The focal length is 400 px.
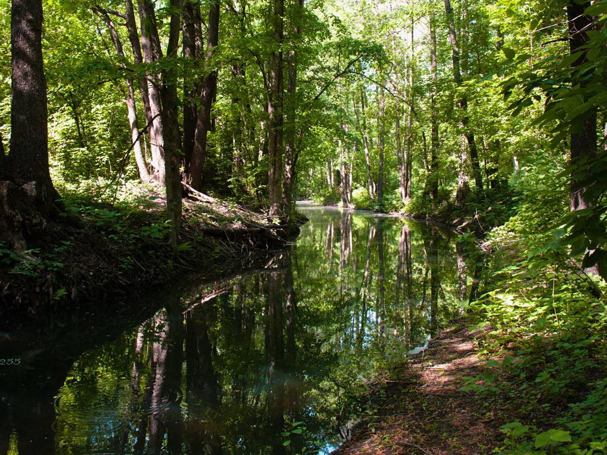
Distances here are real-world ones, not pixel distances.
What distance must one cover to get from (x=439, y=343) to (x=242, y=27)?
12440 millimetres

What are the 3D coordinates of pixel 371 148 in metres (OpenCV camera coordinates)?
(6.69, -7.80, 39.51)

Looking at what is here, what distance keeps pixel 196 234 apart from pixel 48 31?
10466mm

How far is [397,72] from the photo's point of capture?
85.1ft

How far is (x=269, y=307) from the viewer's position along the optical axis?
7.64 meters

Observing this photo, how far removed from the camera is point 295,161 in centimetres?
1725

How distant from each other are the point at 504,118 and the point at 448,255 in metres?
4.52

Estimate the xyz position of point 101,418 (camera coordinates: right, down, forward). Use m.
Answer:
(-1.88, 1.78, 3.67)

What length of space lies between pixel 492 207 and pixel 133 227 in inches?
511

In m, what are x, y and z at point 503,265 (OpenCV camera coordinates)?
(3.77, 0.72, 7.61)

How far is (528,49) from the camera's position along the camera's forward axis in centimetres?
837

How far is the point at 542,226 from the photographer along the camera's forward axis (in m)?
6.48

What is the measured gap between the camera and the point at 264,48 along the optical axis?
12.4 meters

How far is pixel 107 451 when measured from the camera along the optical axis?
127 inches

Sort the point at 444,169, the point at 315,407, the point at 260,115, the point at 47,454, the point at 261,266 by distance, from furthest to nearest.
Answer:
1. the point at 444,169
2. the point at 260,115
3. the point at 261,266
4. the point at 315,407
5. the point at 47,454

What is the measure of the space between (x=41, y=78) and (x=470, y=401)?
8370 mm

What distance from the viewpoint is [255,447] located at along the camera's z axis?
332 centimetres

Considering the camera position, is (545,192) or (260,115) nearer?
(545,192)

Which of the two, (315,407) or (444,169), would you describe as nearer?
(315,407)

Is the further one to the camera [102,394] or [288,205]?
[288,205]

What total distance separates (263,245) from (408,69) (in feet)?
62.6

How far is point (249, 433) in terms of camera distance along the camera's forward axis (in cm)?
352

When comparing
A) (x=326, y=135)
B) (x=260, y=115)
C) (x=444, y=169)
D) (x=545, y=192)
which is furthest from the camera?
(x=444, y=169)
